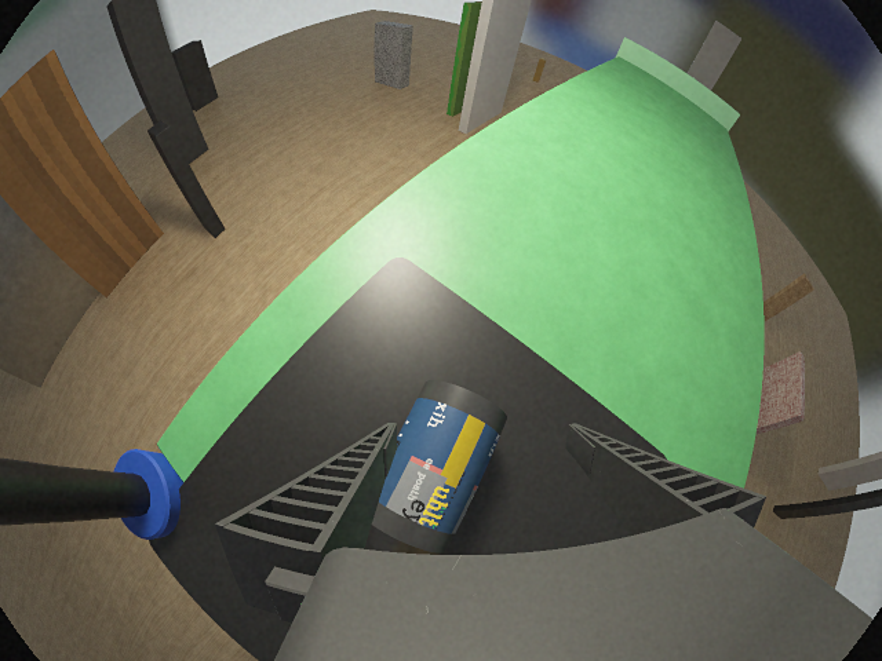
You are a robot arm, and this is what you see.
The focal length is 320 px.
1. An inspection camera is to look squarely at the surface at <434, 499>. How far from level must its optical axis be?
79 degrees
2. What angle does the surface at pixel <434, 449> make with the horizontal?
13 degrees
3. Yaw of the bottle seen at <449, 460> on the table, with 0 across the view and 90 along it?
65 degrees
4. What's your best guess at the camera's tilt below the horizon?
66 degrees
